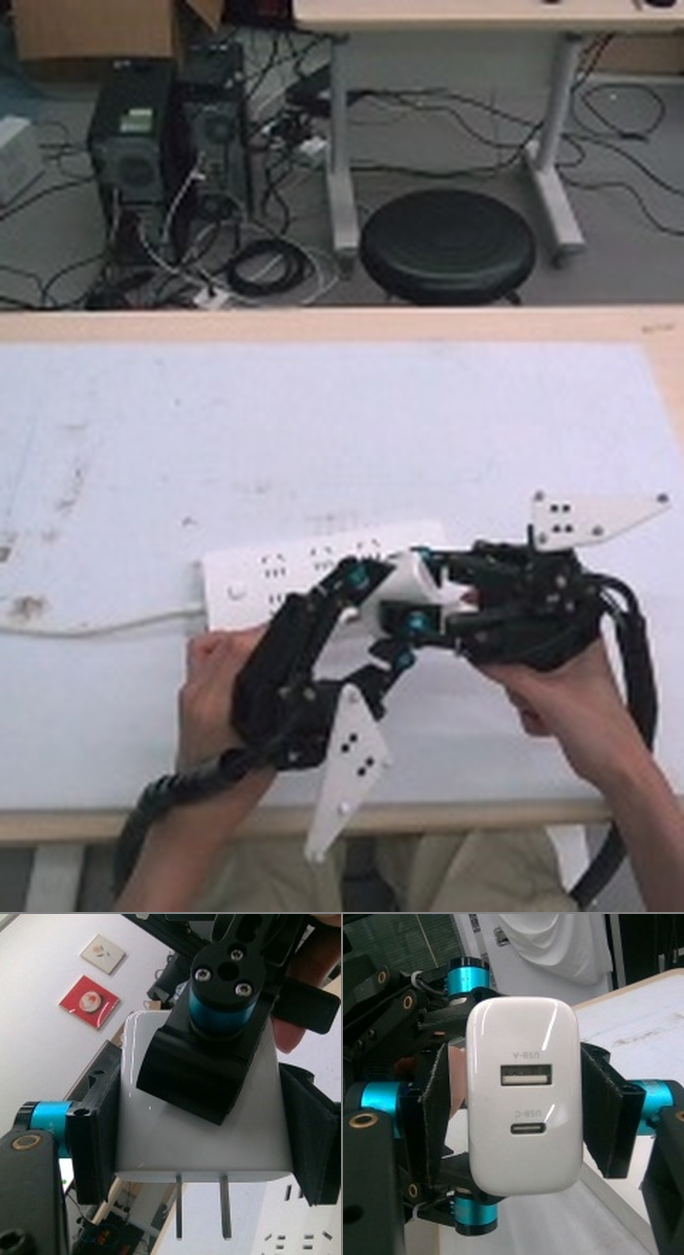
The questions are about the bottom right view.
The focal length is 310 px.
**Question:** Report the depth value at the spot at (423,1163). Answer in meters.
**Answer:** 0.082 m.

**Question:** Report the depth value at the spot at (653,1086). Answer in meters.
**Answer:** 0.097 m.

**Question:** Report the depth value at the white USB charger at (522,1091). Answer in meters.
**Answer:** 0.094 m.

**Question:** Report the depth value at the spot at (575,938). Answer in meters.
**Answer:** 1.728 m.

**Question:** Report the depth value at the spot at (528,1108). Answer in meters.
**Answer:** 0.094 m.

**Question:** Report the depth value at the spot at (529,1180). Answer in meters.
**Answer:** 0.095 m.

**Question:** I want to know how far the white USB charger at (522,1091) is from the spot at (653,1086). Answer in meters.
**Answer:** 0.039 m.

